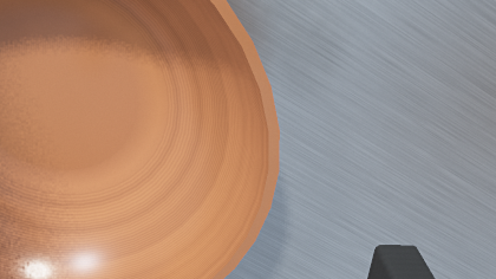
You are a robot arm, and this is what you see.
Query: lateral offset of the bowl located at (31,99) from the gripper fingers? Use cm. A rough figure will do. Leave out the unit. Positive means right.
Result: -5
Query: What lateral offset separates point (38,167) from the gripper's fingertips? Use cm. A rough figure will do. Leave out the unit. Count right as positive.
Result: -5
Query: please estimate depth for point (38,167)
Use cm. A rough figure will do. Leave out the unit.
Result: 19
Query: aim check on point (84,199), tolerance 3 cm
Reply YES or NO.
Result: NO
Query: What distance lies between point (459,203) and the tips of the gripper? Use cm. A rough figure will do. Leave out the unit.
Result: 13
